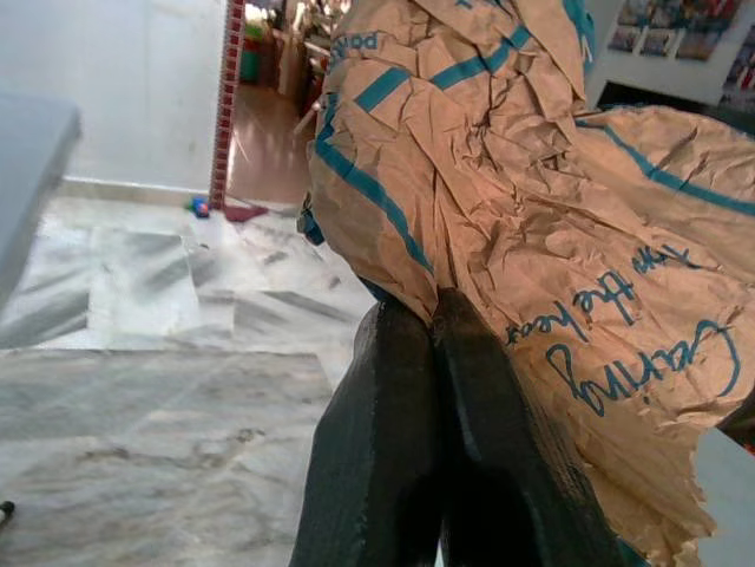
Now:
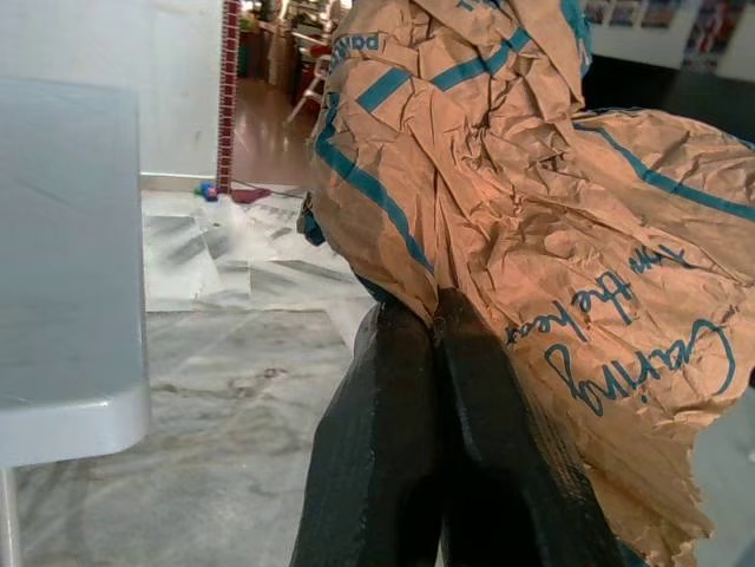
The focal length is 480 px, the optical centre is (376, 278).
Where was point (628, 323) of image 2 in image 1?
moved
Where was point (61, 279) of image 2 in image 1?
out of view
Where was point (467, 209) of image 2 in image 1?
moved
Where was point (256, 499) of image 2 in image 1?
out of view
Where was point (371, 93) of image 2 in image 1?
moved
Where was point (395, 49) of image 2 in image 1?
moved
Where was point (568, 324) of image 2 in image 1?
moved
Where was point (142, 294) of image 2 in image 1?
out of view
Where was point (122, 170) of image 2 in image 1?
out of view
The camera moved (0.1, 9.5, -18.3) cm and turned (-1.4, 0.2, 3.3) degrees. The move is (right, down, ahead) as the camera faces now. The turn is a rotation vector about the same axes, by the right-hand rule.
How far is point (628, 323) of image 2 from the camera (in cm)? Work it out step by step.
In image 1: it moved, so can't triangulate
Estimated depth: about 11.5 cm
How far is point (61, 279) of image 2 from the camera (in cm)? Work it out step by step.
In image 1: out of view, so can't triangulate
Estimated depth: about 32.8 cm
